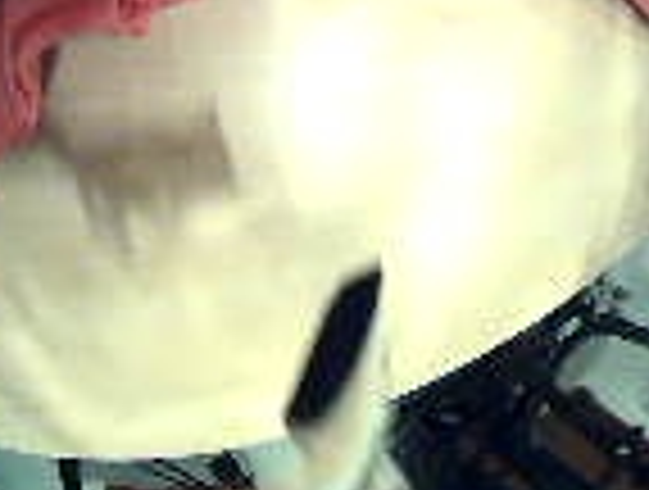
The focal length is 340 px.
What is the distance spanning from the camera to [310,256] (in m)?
0.145

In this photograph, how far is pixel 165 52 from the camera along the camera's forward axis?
86 mm

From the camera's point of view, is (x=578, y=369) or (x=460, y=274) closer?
(x=460, y=274)

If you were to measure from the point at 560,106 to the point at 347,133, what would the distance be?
0.434 feet

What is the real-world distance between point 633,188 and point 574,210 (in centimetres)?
11.8

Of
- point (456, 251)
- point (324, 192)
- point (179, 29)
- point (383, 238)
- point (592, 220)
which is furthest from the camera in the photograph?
point (592, 220)

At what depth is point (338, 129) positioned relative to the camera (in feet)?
0.385

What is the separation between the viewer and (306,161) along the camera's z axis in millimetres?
121

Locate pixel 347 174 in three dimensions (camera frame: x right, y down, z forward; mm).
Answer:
(8, -26, 129)

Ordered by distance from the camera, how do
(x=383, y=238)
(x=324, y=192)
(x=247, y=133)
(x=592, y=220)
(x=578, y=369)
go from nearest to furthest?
(x=247, y=133) < (x=324, y=192) < (x=383, y=238) < (x=592, y=220) < (x=578, y=369)

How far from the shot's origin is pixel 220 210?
4.76 inches

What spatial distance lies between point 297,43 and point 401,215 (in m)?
0.086

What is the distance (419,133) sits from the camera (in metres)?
0.130

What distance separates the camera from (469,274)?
19.4 centimetres

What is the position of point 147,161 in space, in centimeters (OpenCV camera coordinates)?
(-5.7, -2.2, 10.3)

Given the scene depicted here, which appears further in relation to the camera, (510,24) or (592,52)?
(592,52)

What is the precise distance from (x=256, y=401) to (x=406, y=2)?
0.664ft

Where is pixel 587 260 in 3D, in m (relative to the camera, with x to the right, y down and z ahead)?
(0.229, 0.034, 0.267)

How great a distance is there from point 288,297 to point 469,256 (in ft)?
0.326

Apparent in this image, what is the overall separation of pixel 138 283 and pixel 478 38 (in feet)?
0.546

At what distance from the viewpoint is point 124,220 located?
0.367ft

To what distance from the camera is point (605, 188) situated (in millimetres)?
222
